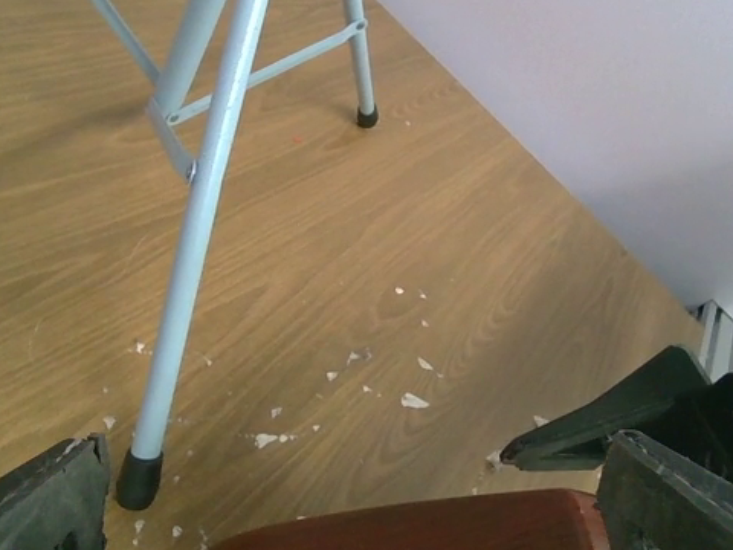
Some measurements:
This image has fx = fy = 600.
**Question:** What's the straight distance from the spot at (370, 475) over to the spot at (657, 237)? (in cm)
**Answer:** 54.1 centimeters

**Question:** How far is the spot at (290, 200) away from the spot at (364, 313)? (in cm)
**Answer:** 10.5 centimeters

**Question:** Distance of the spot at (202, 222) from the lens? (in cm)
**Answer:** 25.5 centimeters

